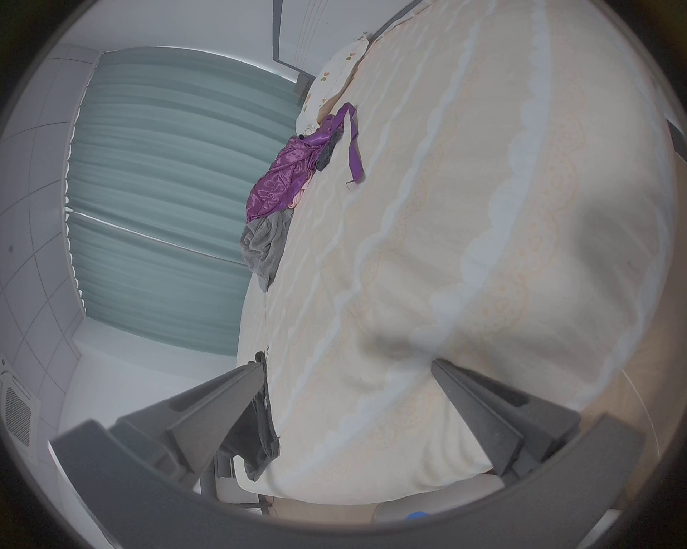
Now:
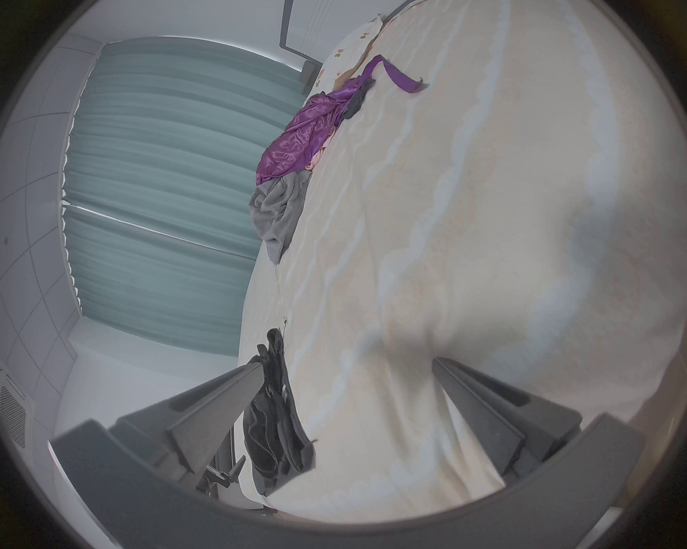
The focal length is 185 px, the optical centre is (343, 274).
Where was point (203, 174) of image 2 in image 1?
[202, 185]
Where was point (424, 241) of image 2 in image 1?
[325, 341]
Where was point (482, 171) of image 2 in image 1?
[355, 311]
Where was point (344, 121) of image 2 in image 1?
[316, 171]
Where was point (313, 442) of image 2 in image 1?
[279, 438]
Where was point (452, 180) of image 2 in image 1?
[342, 307]
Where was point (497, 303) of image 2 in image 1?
[340, 394]
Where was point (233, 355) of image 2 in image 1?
[233, 355]
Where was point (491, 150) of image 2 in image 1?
[364, 297]
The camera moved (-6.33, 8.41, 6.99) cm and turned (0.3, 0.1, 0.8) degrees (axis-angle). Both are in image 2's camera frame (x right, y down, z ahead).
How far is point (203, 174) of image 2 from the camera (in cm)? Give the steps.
Same point in image 1: (202, 185)
Lens distortion: too large to triangulate
Estimated depth: about 117.3 cm
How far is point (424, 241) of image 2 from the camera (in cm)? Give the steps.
Same point in image 1: (325, 341)
Lens distortion: small
With the camera's turn undone = (325, 341) rotated by (-0.3, -0.1, -0.8) degrees = (326, 342)
Shift in y = 342 - 241 = 101 px
Pixels from centre = 342 - 274 = 68 px
Depth = (focal length * move down - pixels from centre * move ahead) / shift = (185 * 8.41 - 68 * 6.99) / 101 = (1555.85 - 475.32) / 101 = 1080.53 / 101 = 10.7 cm
